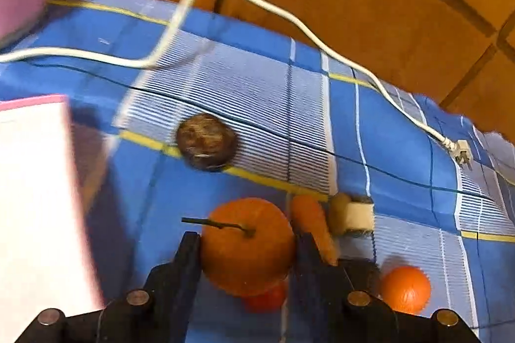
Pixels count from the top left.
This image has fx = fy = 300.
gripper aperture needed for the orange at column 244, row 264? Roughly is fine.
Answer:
About 35 millimetres
